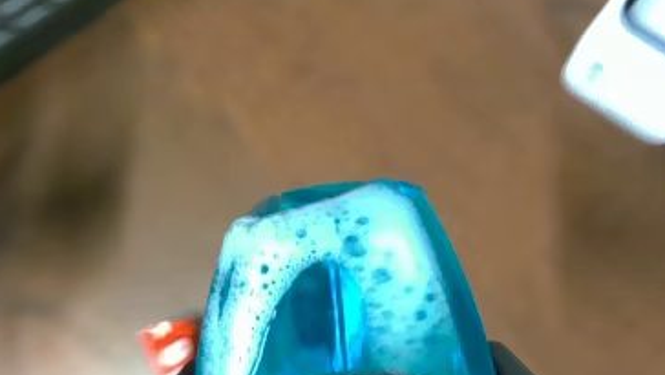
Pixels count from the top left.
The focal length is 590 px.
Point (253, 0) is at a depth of 50.1cm.
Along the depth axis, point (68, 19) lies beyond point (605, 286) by 9.5cm.
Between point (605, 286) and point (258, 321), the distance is 37.6cm.
